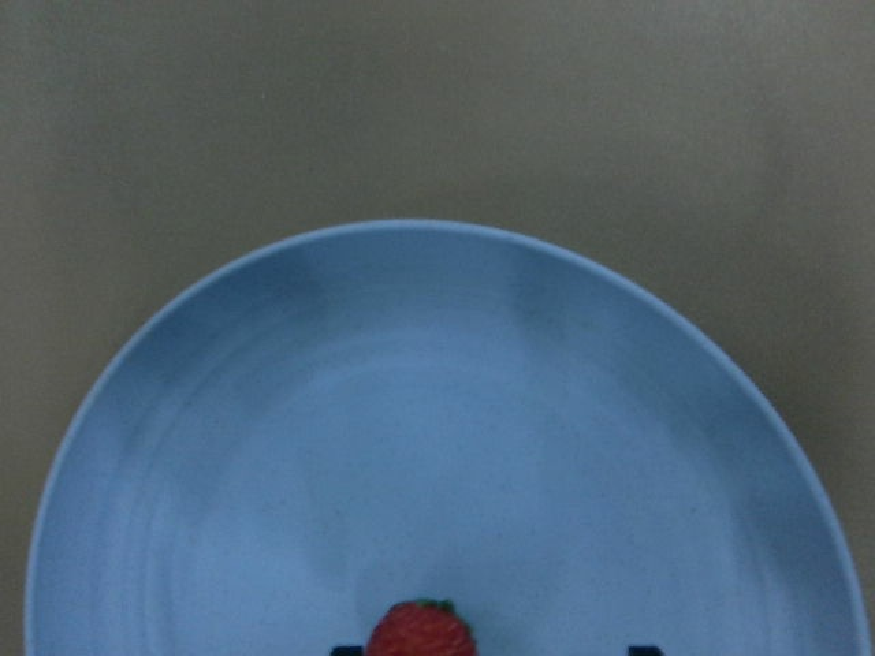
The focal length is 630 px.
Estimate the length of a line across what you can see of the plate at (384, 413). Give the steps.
Physical span ≈ 19.9 cm
Edge pixels: (66, 438), (792, 438)
Span in pixels = 792 − 66 = 726 px
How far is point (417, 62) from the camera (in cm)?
20.3
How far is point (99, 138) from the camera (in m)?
0.227
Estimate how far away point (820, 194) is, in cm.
17.7
